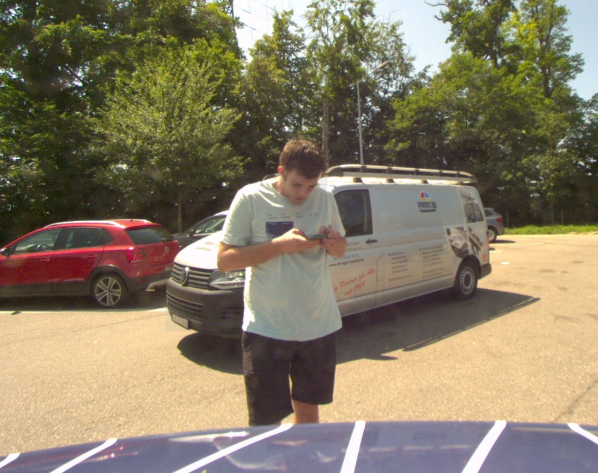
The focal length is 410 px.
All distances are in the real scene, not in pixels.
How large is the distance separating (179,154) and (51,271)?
10.1 metres

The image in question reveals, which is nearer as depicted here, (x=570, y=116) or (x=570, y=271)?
(x=570, y=271)

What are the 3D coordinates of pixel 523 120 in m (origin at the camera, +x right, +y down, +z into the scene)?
(15.81, -8.04, 26.41)

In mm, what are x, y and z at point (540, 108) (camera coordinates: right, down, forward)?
(17334, -9030, 26687)

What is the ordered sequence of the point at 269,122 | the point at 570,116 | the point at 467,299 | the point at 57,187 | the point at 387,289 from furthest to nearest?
the point at 570,116, the point at 269,122, the point at 57,187, the point at 467,299, the point at 387,289

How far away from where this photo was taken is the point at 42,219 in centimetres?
2232

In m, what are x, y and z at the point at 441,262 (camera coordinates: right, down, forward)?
(2.18, 0.38, 5.96)

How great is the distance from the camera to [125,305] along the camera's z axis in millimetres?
7450

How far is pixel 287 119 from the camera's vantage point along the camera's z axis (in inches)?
1131

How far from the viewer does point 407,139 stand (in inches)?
1001

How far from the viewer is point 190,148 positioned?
1697 cm

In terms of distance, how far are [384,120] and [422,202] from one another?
24.4 metres

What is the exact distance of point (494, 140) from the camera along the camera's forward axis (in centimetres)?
2457

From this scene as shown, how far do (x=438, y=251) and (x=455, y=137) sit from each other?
67.9 ft

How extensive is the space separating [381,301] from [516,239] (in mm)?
15620

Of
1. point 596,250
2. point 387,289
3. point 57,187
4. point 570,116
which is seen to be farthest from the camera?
point 570,116

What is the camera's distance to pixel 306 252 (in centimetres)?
196

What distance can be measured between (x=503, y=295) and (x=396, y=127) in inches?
789

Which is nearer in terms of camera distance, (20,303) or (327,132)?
(20,303)

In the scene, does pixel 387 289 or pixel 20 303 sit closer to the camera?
pixel 387 289

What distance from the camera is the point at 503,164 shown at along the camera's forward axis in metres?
24.4

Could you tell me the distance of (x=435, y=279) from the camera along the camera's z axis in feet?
19.2

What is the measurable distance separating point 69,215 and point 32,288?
1592 cm
